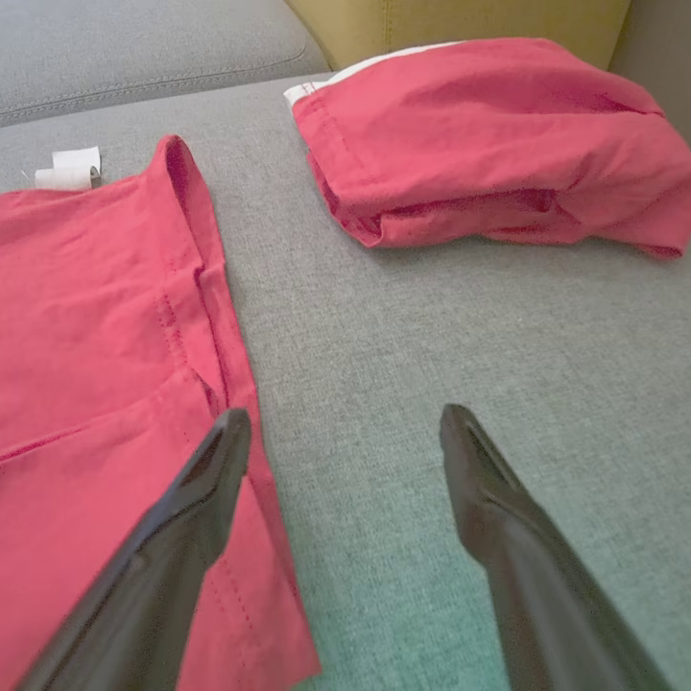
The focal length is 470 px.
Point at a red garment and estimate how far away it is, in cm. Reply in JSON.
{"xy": [479, 137], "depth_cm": 19.9}
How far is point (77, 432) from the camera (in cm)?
14.9
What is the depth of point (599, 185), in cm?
18.6
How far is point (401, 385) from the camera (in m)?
0.166
